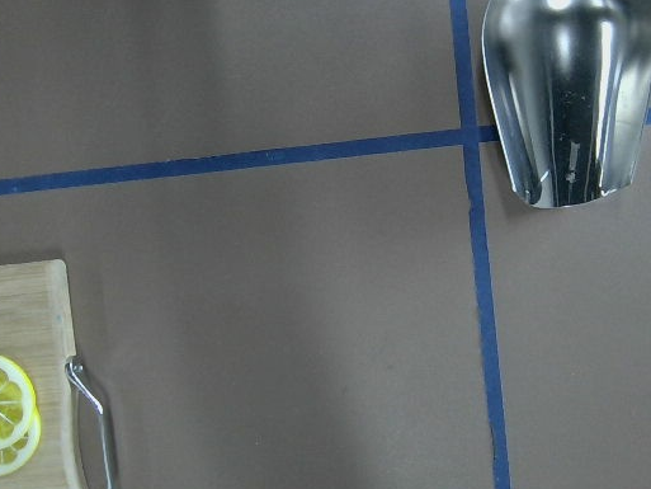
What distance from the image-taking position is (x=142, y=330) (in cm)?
38.0

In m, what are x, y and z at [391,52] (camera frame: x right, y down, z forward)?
(0.041, -0.118, 0.355)

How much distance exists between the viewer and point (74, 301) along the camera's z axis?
381mm

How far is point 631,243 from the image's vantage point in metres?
0.354

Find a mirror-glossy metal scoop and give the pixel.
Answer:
(571, 69)

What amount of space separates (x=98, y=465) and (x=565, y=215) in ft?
1.095

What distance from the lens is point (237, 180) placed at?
14.49 inches

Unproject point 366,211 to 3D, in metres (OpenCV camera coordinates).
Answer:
(0.025, -0.021, 0.364)

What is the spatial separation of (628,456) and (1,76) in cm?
46.0

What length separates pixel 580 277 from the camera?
1.174 ft

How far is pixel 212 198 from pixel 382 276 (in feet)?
0.384

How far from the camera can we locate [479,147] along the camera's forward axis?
0.356m

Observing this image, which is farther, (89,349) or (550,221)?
(89,349)

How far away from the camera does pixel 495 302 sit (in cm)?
36.3

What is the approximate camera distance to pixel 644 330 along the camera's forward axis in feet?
1.172

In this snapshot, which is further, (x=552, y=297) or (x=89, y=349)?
(x=89, y=349)

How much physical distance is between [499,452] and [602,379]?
0.258 feet
